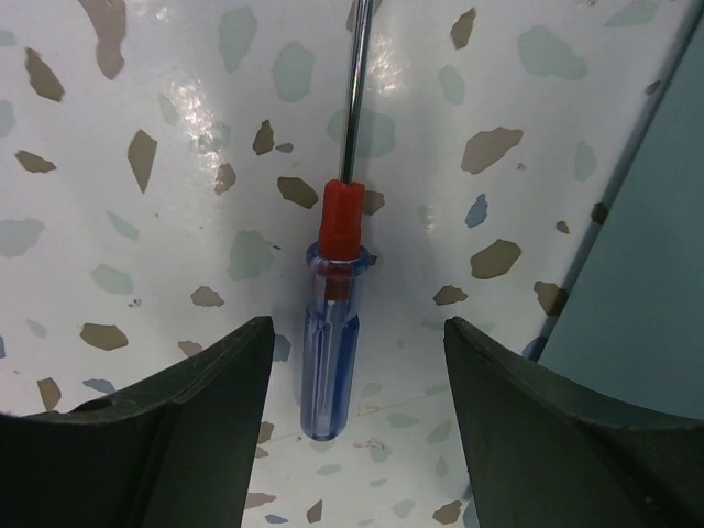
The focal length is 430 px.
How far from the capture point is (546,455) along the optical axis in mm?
67

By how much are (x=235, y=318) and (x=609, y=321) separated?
0.421 feet

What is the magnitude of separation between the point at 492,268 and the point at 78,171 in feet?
0.46

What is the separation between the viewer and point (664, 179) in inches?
4.89

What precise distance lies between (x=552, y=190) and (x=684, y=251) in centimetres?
4.4

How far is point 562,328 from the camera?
16.2cm

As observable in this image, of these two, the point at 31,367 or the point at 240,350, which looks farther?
the point at 31,367

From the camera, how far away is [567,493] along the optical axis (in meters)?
0.06

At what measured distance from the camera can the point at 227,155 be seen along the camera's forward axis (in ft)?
0.43

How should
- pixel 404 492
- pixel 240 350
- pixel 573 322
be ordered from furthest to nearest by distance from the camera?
1. pixel 404 492
2. pixel 573 322
3. pixel 240 350

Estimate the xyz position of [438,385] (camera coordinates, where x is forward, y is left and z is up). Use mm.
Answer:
(184, -33, -49)

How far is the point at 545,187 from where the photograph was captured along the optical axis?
0.478 feet

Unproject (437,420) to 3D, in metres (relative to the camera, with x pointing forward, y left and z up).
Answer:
(0.193, -0.034, -0.067)

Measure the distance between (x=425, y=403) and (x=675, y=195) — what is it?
0.394 feet

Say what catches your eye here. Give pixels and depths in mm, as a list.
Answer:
- untouched blue-red screwdriver (330, 350): 148 mm

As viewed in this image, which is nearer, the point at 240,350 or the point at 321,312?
the point at 240,350

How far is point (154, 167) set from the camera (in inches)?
5.18

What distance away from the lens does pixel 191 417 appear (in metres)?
0.08
